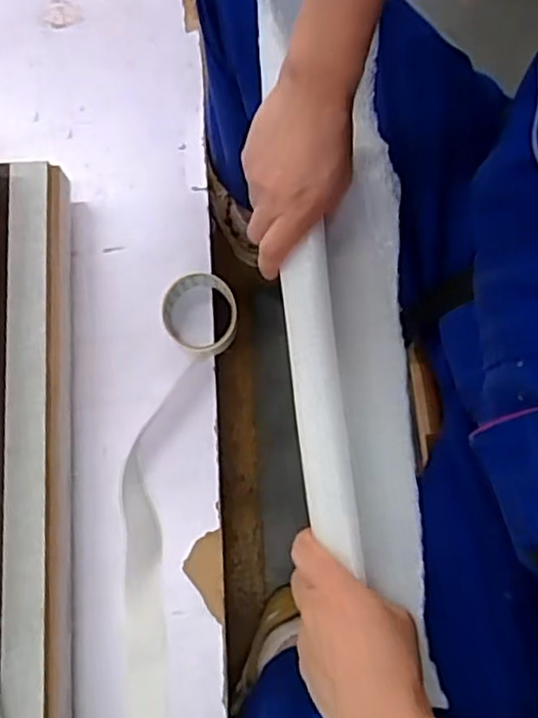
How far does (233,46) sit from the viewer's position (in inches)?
21.58

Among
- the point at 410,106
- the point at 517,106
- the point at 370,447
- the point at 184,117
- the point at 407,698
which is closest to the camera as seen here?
the point at 517,106

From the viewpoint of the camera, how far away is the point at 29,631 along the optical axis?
637 mm

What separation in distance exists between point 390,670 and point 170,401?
15.81 inches

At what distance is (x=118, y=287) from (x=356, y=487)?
40.3 centimetres

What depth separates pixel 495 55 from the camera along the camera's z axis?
1180 mm

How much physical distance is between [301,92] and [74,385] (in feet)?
1.417

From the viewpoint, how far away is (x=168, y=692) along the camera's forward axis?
70.6cm

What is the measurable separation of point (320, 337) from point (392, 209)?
0.108 meters

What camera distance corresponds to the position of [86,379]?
0.734 m

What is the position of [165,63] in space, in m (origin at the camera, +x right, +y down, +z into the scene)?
(-0.126, -0.357, 0.800)

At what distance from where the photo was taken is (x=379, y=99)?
0.526m

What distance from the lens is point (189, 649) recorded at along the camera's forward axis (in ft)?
2.326

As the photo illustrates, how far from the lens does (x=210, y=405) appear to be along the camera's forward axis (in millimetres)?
740

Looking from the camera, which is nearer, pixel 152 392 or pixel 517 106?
pixel 517 106

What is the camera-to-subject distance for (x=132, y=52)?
0.802 m

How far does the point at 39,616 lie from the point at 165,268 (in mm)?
383

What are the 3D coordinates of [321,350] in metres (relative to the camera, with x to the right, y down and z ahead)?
(0.039, -0.006, 0.493)

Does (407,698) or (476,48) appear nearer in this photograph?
(407,698)

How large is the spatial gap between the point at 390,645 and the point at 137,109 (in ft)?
2.139

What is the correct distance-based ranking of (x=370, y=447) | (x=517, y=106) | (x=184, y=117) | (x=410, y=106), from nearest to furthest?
1. (x=517, y=106)
2. (x=370, y=447)
3. (x=410, y=106)
4. (x=184, y=117)

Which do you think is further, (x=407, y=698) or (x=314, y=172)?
(x=314, y=172)

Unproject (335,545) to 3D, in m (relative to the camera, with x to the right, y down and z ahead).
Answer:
(0.045, 0.125, 0.448)
